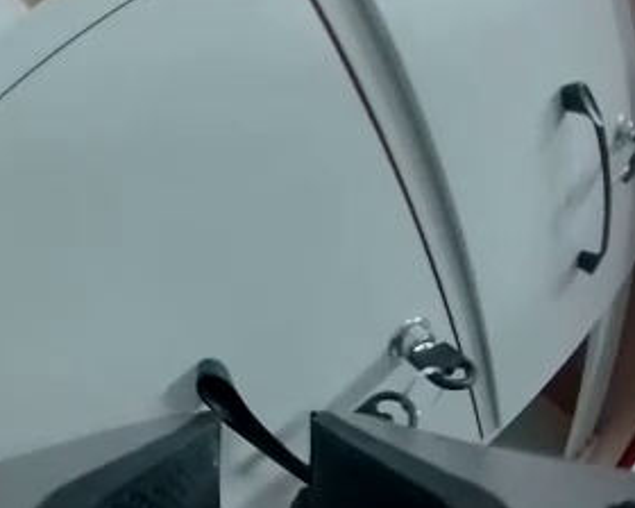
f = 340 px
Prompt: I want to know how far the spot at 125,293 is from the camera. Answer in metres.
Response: About 0.086 metres

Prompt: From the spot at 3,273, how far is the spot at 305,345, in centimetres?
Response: About 9.7 centimetres

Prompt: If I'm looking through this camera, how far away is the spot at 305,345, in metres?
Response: About 0.120 metres

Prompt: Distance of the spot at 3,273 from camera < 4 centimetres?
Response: No

